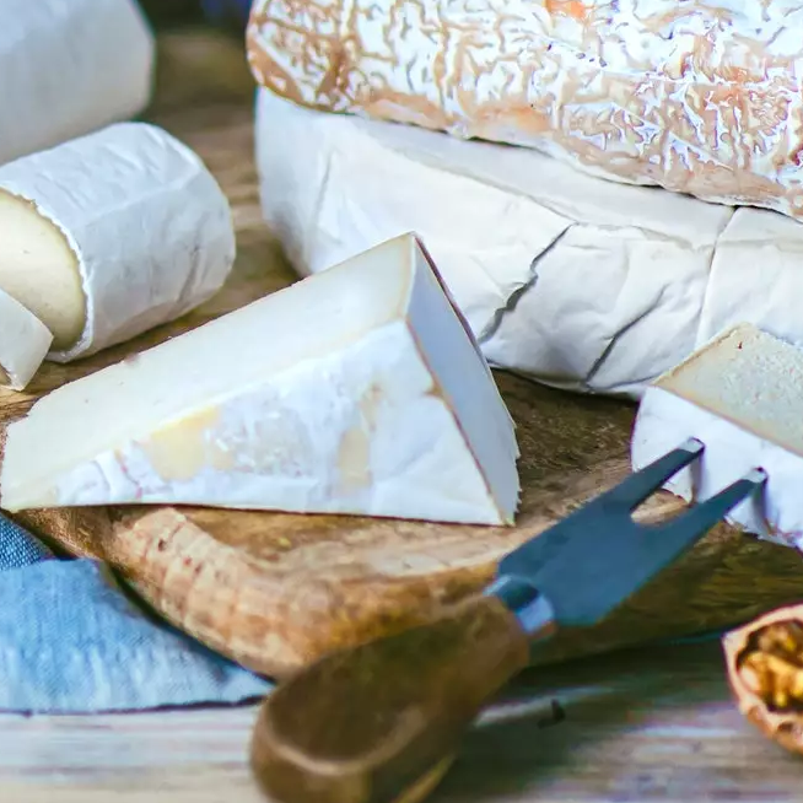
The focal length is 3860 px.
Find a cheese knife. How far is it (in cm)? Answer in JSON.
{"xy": [463, 658], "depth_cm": 75.8}
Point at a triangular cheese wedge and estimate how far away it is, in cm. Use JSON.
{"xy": [289, 410], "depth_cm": 80.3}
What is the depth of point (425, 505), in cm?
81.8
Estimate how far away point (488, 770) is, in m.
0.78
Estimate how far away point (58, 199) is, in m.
0.88
